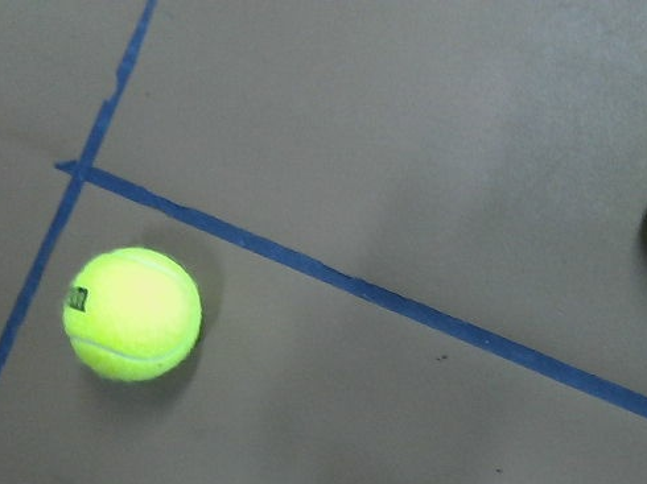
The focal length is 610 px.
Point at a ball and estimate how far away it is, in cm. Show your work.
Position in the image: (134, 310)
Endpoints: (64, 314), (201, 314)
Apparent size = 201 - 64 = 137 px
True size ≈ 6.5 cm
Distance from the camera = focal length · true size / apparent size = 610 · 6.5 / 137 = 28.9 cm
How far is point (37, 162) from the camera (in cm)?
37.5
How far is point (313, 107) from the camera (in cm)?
34.9
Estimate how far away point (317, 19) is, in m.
0.353
